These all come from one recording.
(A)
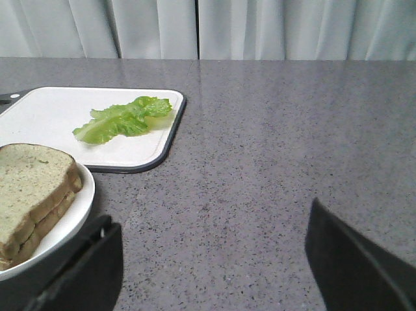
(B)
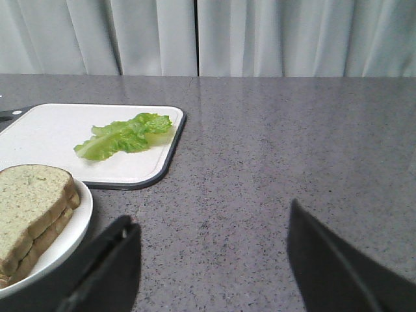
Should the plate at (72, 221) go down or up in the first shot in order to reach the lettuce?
up
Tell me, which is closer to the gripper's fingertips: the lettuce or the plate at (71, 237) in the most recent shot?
the plate
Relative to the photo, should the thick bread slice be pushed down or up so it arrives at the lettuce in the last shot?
up
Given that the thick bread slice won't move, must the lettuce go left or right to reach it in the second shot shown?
left
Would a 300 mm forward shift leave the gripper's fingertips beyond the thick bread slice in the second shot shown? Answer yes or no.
yes
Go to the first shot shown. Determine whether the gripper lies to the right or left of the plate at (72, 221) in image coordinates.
right
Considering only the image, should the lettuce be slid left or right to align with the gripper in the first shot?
right
